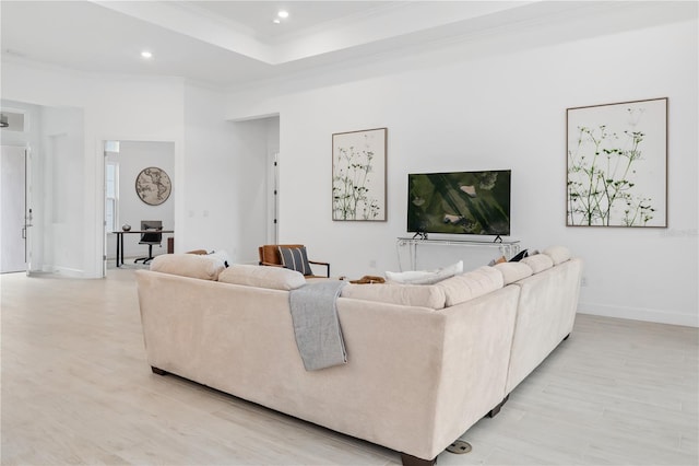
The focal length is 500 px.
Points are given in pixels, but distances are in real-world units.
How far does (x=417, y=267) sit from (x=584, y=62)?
3109 millimetres

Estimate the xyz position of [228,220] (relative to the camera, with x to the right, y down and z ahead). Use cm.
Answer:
(-219, -23, 900)

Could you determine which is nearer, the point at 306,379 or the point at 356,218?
the point at 306,379

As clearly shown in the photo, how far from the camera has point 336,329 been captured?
7.39 feet

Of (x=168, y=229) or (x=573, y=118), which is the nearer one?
(x=573, y=118)

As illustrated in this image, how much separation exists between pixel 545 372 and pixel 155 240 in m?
8.77

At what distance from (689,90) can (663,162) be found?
0.73 meters

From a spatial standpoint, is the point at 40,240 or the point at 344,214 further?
the point at 40,240

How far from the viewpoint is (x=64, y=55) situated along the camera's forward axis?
7020 mm

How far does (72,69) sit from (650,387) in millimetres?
8469

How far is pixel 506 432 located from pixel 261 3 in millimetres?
5557

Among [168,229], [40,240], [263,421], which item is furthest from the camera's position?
[168,229]

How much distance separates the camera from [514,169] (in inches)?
230

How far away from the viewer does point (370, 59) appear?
6957 millimetres

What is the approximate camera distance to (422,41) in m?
6.35

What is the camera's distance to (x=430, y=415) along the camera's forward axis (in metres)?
2.06

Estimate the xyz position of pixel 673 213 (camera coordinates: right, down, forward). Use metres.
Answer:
(3.23, -0.19, 4.95)

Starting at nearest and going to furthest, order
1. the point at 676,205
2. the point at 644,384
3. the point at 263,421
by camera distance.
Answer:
the point at 263,421
the point at 644,384
the point at 676,205

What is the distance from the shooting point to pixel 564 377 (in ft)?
11.0

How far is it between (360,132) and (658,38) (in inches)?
144

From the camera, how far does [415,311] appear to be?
2.06 metres

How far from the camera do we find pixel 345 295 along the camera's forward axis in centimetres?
234

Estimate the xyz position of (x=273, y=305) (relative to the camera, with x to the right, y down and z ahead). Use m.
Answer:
(-0.39, 0.37, 2.52)
